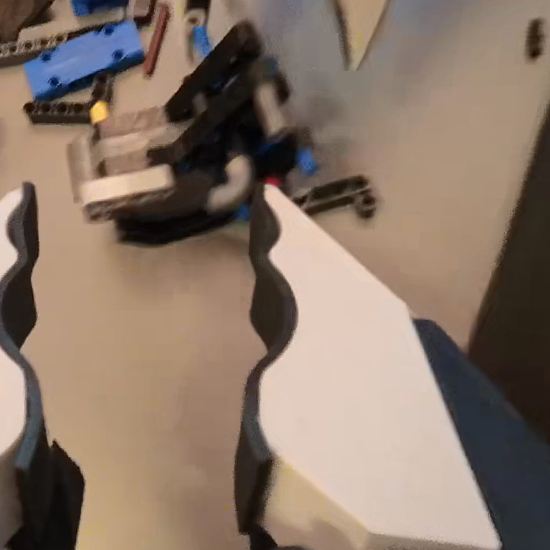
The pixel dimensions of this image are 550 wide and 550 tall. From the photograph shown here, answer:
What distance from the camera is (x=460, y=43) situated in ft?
0.850

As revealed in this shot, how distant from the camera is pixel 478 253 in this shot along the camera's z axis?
0.227 meters

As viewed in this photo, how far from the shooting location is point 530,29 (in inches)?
10.12

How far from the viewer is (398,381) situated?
8.7 centimetres

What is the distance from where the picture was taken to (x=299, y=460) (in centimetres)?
7.3

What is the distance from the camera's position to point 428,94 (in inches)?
9.86
